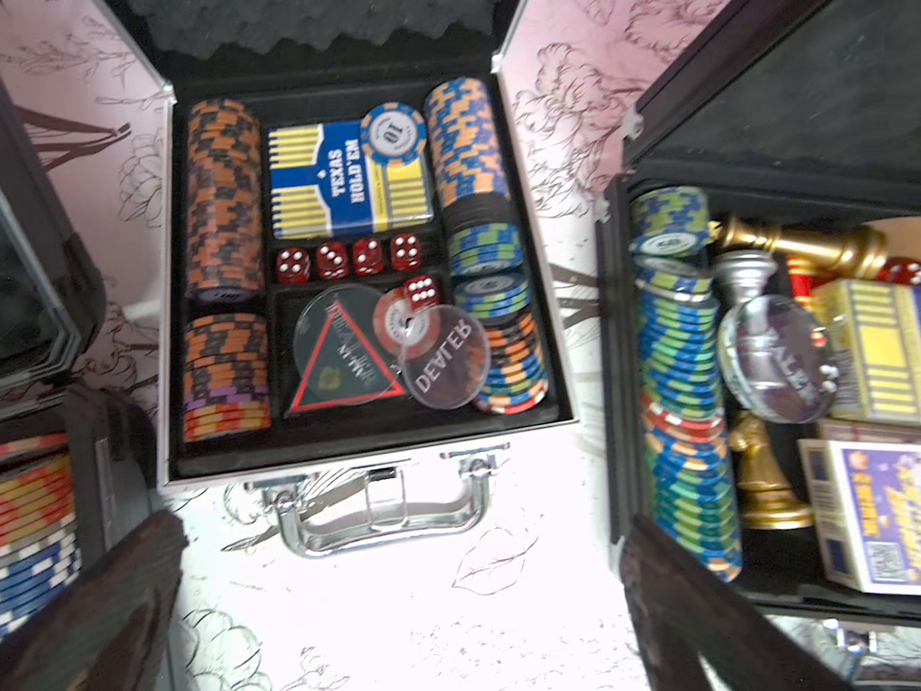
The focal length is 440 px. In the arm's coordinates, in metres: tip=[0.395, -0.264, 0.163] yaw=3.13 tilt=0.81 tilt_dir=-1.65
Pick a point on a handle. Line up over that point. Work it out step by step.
Handle: pixel (377, 518)
Going straight down, the gripper lands at: (382, 488)
Error right in the image ≈ -0.003 m
Error up in the image ≈ -0.013 m
Image right, in the arm's axes = (cos(yaw), sin(yaw)) = (cos(3.13), sin(3.13)) = (-1.000, 0.012)
Image up, in the arm's axes = (-sin(yaw), cos(yaw)) = (-0.012, -1.000)
Move = error right × image right + error up × image up = -0.003 × (-1.000, 0.012) + (-0.013) × (-0.012, -1.000) = (0.003, 0.013) m
New position = tip + move = (0.395, -0.264) + (0.003, 0.013) = (0.398, -0.251) m
Length of the move = √(0.003² + 0.013²) = 0.013 m
Lined up before moving (within 0.02 m)? 0.013 < 0.02, so yes
